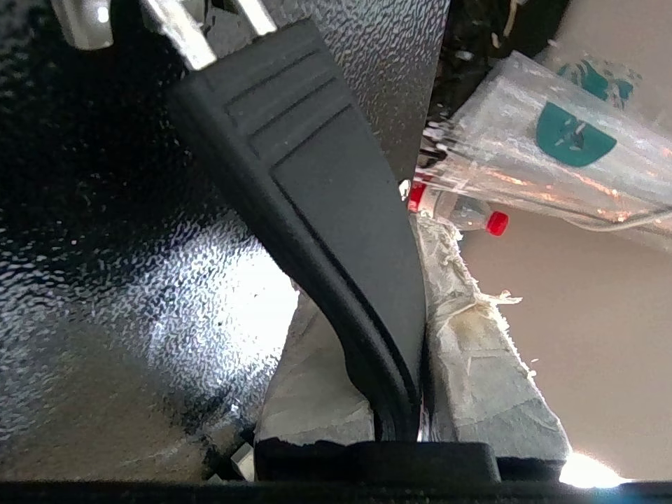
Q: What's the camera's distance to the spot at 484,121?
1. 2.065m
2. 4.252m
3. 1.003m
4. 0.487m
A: 4.
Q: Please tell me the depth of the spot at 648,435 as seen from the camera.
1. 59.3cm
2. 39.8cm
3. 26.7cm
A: 1.
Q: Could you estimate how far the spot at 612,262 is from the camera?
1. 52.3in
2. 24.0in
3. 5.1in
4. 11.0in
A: 2.
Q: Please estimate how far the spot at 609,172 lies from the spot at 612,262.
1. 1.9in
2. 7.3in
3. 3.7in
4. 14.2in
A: 2.
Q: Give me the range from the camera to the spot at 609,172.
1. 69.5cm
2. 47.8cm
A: 2.
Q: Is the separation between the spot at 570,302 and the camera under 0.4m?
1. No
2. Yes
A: 1.
